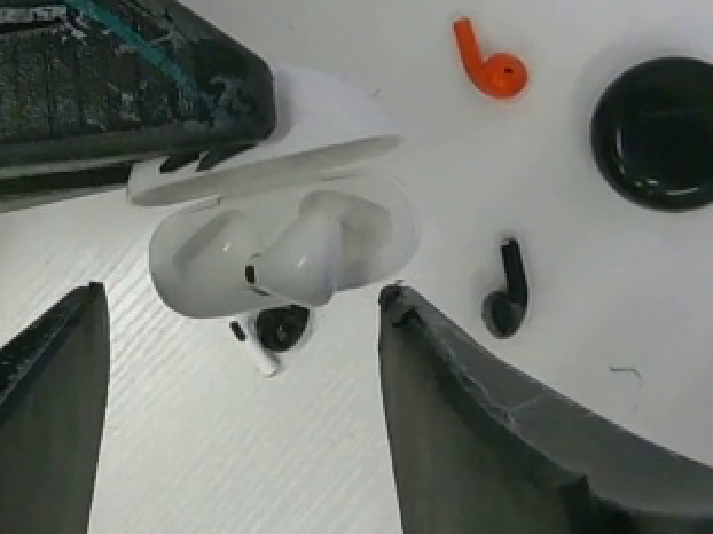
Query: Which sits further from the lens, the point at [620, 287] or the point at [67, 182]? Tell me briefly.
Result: The point at [620, 287] is more distant.
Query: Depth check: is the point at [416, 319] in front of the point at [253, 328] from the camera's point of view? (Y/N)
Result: Y
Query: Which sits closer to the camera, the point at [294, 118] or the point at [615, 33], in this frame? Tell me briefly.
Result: I'd say the point at [294, 118].
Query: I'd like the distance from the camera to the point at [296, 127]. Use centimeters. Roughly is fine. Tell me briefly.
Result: Its depth is about 14 cm.
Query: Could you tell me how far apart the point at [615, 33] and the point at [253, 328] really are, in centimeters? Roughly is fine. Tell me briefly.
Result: About 16 cm apart.
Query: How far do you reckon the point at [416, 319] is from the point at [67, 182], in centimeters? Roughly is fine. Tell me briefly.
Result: I get 7 cm.
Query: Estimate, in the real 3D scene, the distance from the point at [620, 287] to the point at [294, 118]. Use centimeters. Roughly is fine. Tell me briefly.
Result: roughly 19 cm
